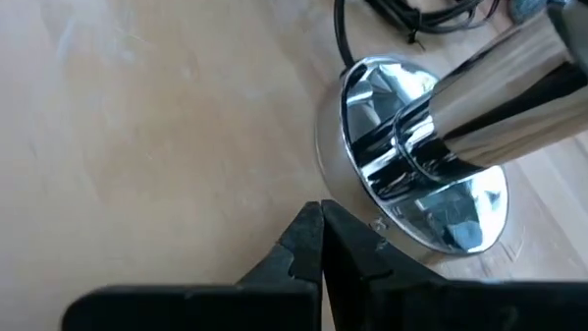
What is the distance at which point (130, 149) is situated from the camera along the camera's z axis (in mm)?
97

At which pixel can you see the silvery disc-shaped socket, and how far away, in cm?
(413, 188), 12.2 cm

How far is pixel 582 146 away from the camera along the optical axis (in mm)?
270

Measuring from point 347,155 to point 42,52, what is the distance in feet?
0.343

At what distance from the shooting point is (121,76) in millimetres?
105

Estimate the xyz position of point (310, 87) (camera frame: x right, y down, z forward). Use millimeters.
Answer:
(8, -35, 144)

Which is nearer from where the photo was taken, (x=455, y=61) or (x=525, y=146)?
(x=525, y=146)

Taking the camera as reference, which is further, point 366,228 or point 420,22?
point 420,22

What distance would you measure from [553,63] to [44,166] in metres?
0.137

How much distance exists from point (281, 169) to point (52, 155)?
0.228ft

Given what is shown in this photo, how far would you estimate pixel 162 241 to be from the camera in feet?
0.297

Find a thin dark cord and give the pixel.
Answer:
[393, 8]

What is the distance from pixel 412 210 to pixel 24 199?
0.402ft

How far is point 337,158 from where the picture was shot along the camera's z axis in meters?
0.124

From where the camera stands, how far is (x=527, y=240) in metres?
0.177

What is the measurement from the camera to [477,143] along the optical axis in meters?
0.103

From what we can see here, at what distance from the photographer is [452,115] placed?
0.345ft

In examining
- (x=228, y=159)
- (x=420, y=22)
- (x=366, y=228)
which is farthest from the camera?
(x=420, y=22)

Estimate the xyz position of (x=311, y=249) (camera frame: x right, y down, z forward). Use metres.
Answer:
(0.004, 0.018, 0.069)
